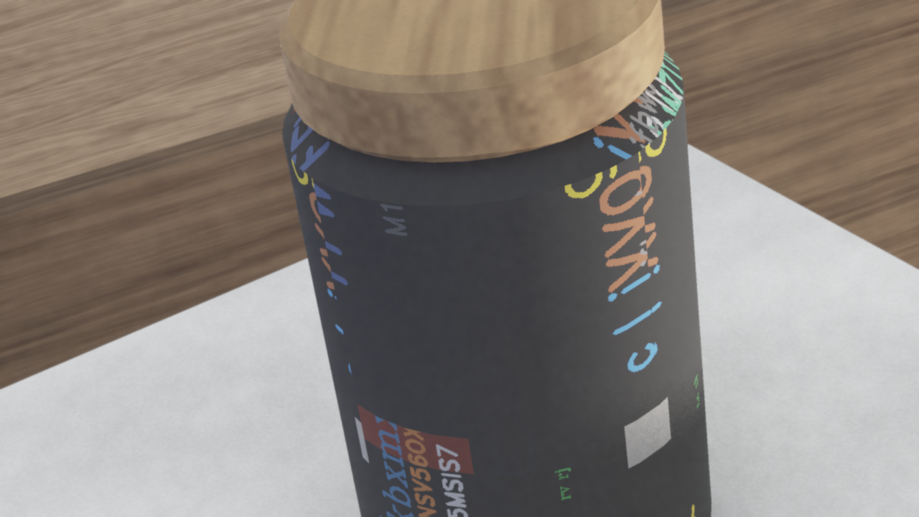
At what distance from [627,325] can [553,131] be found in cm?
3.9

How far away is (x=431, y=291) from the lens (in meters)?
0.276

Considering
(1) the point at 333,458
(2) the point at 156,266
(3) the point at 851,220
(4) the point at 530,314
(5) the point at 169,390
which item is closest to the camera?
(4) the point at 530,314

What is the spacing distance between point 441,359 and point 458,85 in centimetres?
4.9

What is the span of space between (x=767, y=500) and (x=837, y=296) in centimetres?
7.4

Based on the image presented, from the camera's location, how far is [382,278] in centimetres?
27.9

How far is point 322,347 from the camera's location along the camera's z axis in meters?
0.412

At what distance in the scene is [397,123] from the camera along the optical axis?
264 mm

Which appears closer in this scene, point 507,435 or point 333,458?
point 507,435

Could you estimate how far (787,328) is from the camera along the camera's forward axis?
395 millimetres

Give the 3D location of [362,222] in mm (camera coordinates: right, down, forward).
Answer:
(-15, -6, 275)

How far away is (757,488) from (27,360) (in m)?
0.574

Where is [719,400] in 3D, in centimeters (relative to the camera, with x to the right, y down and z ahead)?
(5.6, 3.1, 37.5)

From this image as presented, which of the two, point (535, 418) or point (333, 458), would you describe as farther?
point (333, 458)

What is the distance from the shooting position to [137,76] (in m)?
3.580

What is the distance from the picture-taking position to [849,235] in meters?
0.424

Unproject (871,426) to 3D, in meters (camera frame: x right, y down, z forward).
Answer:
(0.086, 0.035, 0.361)

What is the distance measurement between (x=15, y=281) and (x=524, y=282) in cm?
60.1

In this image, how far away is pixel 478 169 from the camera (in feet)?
0.876

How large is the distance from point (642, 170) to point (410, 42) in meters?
0.042

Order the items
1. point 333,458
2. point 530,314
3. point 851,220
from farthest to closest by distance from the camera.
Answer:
point 851,220
point 333,458
point 530,314

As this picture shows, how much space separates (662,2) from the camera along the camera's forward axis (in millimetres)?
923

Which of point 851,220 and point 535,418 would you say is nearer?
point 535,418
